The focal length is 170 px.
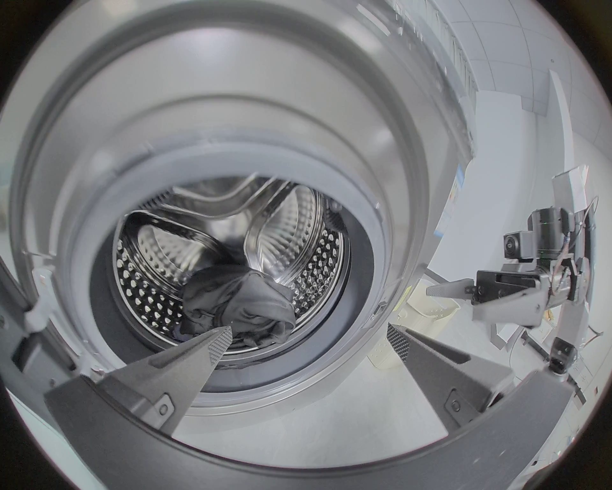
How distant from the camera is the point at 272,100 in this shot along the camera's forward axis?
0.07m

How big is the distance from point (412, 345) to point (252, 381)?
26.6 cm

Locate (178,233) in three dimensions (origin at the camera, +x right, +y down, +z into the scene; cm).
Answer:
(-28.5, -2.5, 32.2)

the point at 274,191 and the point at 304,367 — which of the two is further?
the point at 274,191

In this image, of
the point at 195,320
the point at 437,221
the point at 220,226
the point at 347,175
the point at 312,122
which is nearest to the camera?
the point at 312,122

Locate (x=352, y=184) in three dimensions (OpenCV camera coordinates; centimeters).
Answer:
(3.2, -4.0, 10.5)

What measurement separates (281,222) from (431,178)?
350 millimetres

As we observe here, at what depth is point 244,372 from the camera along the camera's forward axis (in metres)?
0.23

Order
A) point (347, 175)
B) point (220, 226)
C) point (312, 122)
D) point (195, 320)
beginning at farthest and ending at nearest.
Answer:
1. point (220, 226)
2. point (195, 320)
3. point (347, 175)
4. point (312, 122)

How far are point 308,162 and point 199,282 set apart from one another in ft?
1.04

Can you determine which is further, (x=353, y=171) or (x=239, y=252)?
(x=239, y=252)

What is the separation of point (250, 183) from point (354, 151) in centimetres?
29.4

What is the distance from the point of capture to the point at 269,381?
0.724 ft

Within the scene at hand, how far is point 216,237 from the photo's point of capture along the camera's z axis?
14.11 inches

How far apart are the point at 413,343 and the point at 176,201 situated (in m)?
0.42

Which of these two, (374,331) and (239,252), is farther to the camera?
(239,252)

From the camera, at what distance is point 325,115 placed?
8.0cm

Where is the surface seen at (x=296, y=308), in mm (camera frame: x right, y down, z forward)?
(-16, 129, 321)

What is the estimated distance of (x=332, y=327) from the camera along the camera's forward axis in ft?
0.84

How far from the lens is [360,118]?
8.8 cm

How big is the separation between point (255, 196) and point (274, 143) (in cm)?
30.8

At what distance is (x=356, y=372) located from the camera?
577mm

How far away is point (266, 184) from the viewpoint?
0.36m
